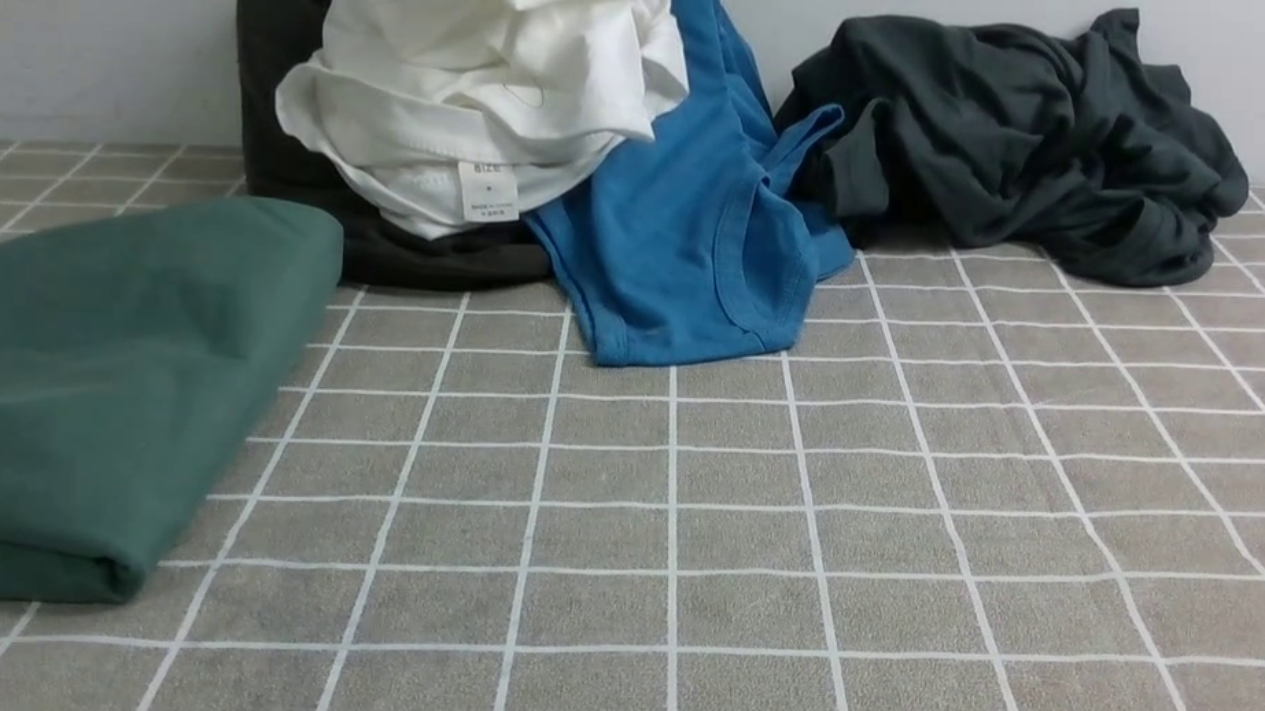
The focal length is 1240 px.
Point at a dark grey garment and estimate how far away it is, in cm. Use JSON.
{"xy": [1021, 131], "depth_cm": 63.7}
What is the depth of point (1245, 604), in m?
0.41
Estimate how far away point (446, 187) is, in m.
0.56
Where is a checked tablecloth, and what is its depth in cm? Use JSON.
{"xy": [1009, 577], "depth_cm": 41.8}
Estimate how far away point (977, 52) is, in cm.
64.0
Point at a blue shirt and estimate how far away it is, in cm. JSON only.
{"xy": [685, 234], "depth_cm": 57.2}
